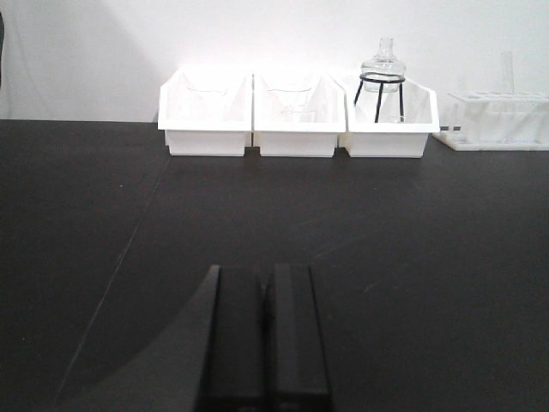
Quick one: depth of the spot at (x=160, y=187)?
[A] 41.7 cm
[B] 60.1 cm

B

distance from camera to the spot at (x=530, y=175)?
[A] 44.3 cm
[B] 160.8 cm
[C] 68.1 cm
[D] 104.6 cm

C

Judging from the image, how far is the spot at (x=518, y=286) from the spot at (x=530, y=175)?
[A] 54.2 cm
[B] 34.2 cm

B

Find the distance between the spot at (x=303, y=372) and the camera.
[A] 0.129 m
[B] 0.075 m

B

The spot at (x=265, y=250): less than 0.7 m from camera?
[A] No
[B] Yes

B

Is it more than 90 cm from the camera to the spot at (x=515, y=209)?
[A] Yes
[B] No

B

